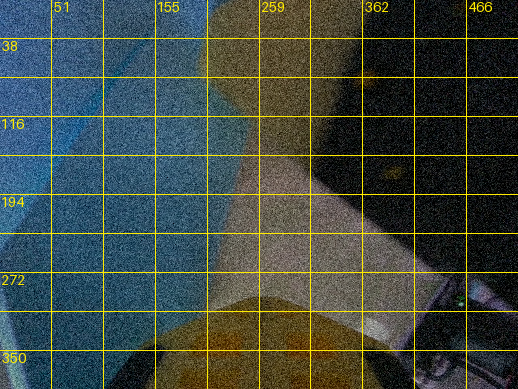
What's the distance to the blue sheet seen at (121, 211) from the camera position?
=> Approximately 0.071 metres
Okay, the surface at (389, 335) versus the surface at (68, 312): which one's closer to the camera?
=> The surface at (68, 312)
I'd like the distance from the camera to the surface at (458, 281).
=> Approximately 0.365 metres
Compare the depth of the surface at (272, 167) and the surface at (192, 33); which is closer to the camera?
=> The surface at (192, 33)
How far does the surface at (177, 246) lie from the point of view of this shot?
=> Approximately 0.084 metres
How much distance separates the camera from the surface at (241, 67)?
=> Approximately 0.062 metres
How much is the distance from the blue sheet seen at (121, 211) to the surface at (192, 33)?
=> Approximately 0.043 metres
